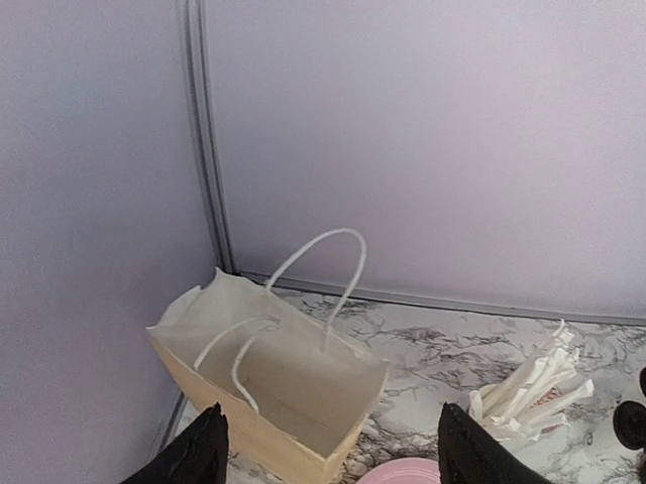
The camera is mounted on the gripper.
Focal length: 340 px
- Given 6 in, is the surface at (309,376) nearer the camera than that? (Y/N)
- N
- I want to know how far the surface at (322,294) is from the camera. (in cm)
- 69.7 cm, roughly.
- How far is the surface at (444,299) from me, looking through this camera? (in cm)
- The depth is 69.9 cm.
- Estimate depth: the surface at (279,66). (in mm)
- Looks like 455 mm.
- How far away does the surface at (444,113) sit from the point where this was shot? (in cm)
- I'd estimate 46.3 cm.
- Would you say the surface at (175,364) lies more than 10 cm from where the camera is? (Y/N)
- Y
